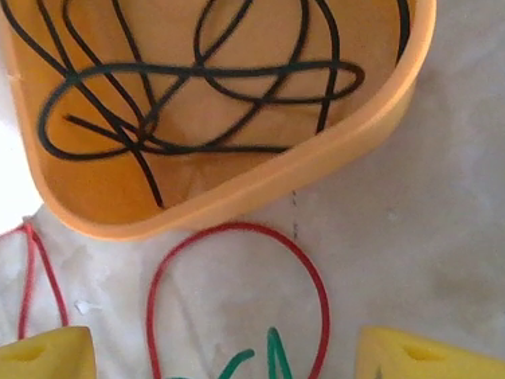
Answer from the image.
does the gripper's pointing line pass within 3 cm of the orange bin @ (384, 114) No.
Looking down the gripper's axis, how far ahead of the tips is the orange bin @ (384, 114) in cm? 8.1 cm from the fingertips.
